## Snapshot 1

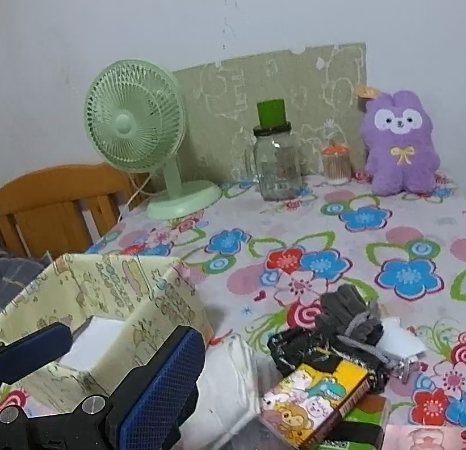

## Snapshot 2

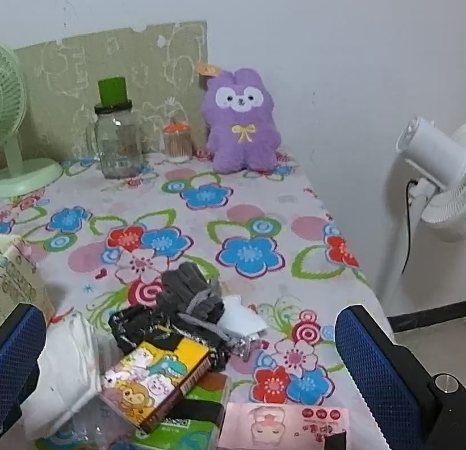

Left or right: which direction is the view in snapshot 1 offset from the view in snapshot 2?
left
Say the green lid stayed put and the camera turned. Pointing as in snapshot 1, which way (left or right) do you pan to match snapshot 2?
right
